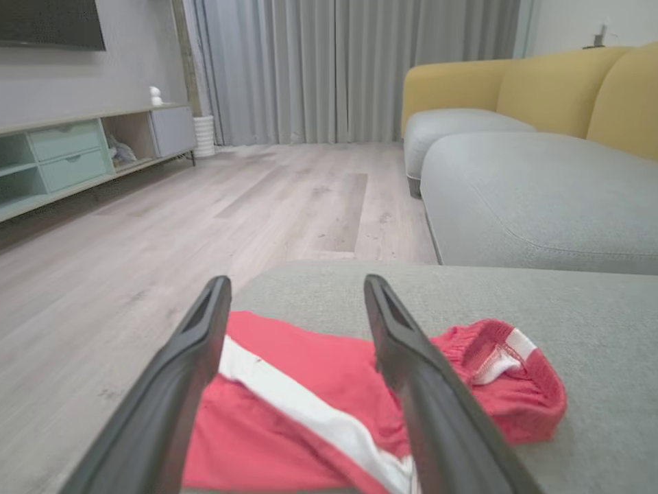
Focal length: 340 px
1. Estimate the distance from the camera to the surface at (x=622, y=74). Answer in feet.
4.1 ft
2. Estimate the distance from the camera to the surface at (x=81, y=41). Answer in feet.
6.2 ft
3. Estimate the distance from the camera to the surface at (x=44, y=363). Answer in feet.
2.4 ft
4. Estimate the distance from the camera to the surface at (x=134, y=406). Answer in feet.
0.2 ft
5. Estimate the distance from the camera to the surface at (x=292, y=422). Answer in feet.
0.6 ft
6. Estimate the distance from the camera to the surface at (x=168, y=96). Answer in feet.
9.3 ft
